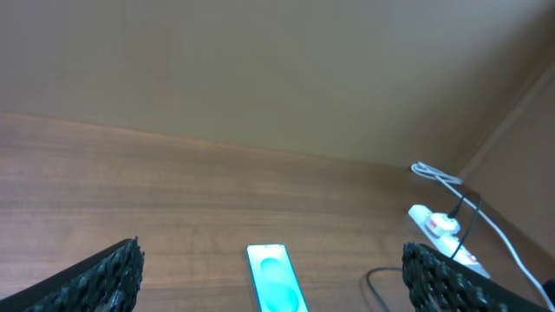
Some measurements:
Input: Work out which of the spot at pixel (408,134) and the spot at pixel (407,50) is closer to the camera.
Output: the spot at pixel (407,50)
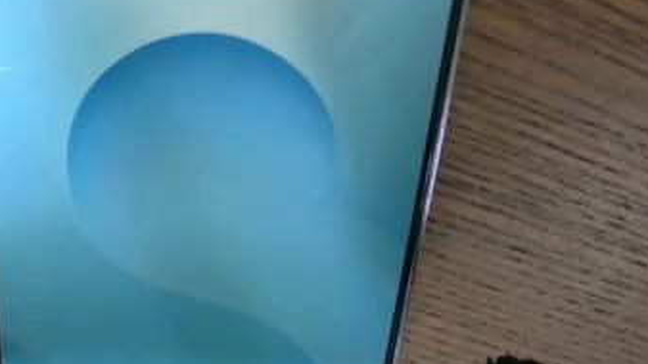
Input: Work out which of the spot at pixel (572,91) and the spot at pixel (568,357) is closer to the camera.
Output: the spot at pixel (572,91)
